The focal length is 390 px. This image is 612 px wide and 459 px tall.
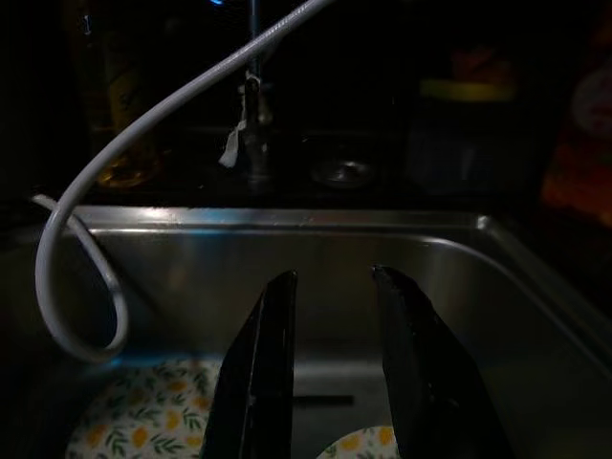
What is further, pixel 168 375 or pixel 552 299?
pixel 168 375

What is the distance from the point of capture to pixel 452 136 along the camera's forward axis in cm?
40.8

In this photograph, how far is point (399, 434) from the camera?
7.6 cm

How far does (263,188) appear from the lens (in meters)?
0.42

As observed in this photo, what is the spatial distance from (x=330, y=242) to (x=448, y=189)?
14.5cm

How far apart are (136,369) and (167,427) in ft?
0.27

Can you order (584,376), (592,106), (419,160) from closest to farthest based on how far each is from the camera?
(584,376) → (592,106) → (419,160)

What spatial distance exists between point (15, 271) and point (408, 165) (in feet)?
1.39

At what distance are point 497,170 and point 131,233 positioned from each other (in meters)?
0.40

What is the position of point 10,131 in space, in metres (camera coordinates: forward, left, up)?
(0.359, 0.281, 0.080)

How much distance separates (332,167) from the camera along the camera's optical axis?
457 millimetres

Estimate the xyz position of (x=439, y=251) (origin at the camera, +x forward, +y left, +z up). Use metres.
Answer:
(0.397, -0.135, -0.035)

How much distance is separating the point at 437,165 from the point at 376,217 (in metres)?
0.09

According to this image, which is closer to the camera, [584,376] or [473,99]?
[584,376]

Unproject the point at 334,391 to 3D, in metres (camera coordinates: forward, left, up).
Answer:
(0.427, -0.029, -0.195)

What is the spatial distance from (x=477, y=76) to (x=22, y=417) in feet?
1.84

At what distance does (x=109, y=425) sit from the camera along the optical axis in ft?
1.22

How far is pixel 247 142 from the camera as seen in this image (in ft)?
1.32

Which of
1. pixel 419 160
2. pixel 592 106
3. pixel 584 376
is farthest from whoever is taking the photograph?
pixel 419 160

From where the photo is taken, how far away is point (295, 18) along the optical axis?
292mm

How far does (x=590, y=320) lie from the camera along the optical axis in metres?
0.27

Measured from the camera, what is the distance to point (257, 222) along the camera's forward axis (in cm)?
40.8
